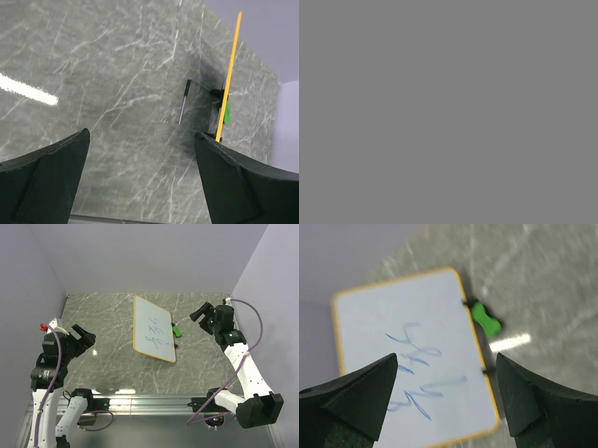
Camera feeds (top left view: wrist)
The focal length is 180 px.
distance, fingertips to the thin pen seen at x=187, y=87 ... 431 mm
